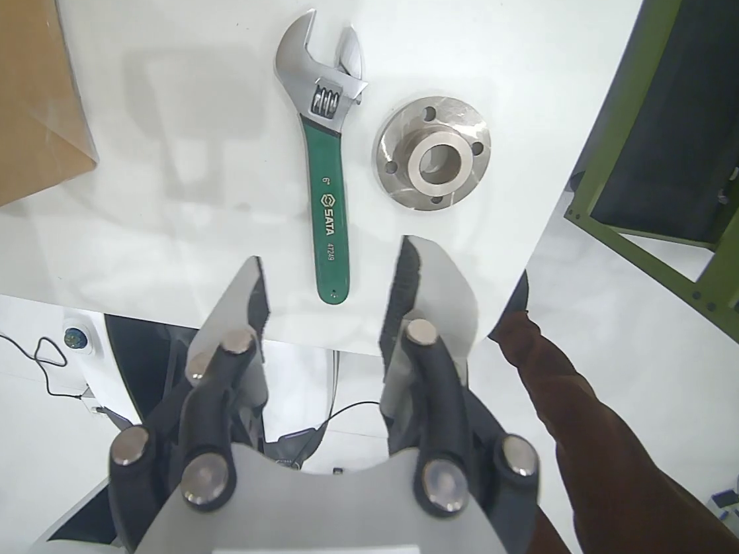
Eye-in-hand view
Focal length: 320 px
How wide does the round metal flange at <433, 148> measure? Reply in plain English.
The true width of the round metal flange at <433, 148> is 5.7cm.
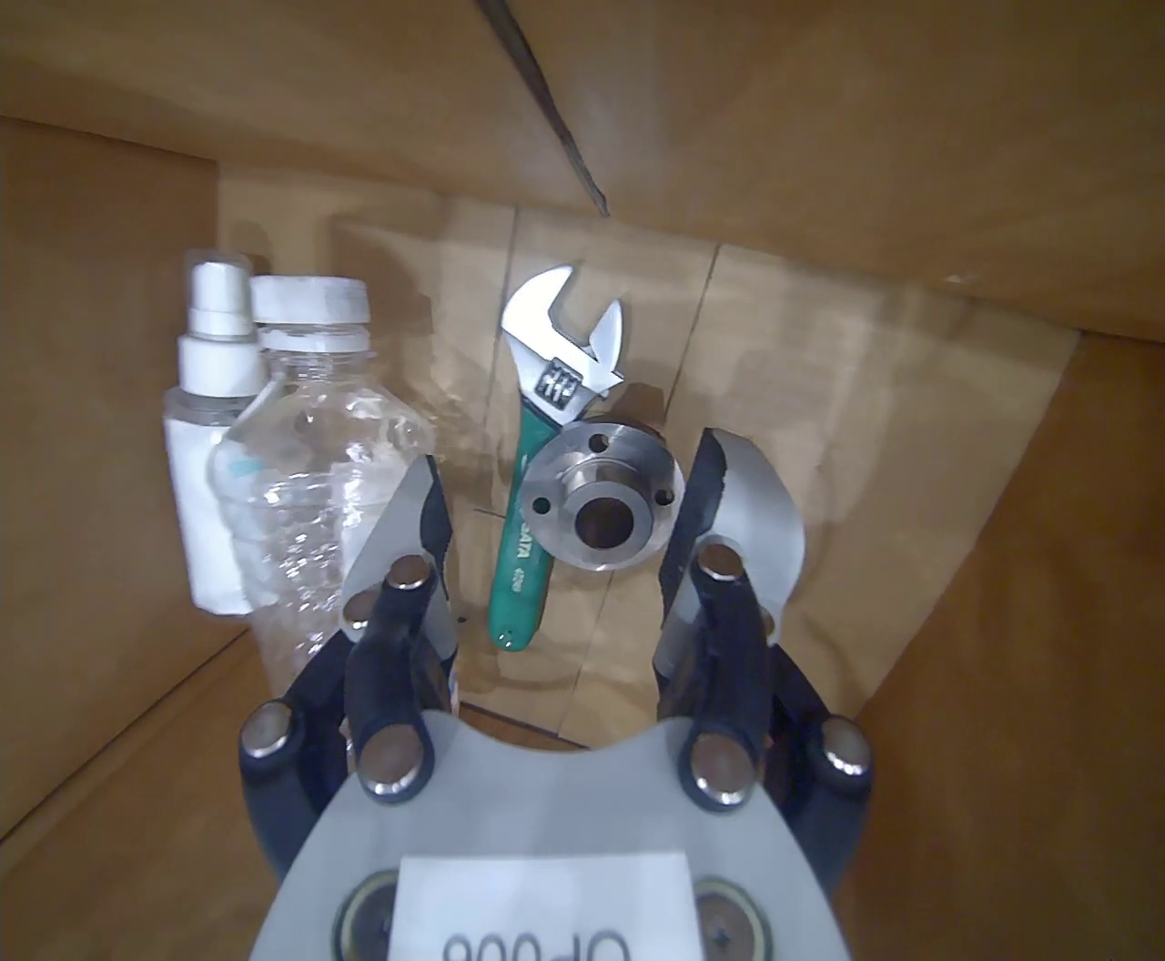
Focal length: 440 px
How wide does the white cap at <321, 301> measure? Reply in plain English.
The true width of the white cap at <321, 301> is 1.3cm.
